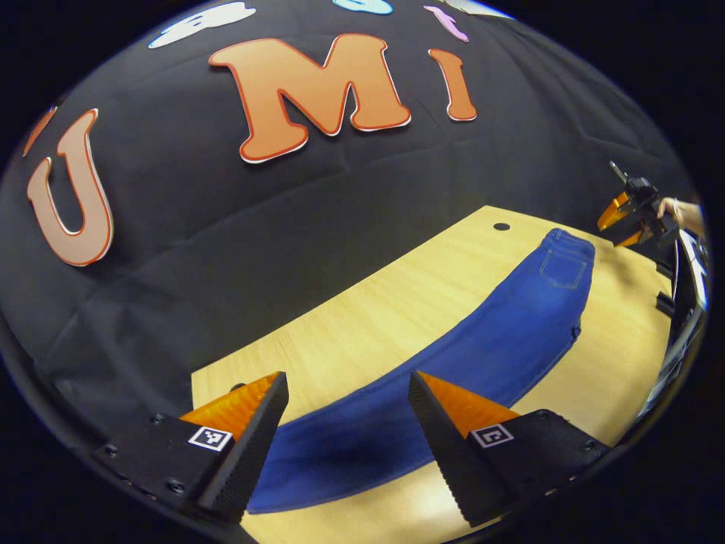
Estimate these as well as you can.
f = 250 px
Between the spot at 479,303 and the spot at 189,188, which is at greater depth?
The spot at 479,303 is further.
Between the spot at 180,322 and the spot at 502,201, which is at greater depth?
The spot at 502,201 is further.
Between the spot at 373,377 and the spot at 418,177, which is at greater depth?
The spot at 418,177 is further.
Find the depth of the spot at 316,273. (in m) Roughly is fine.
I'd estimate 0.52 m.
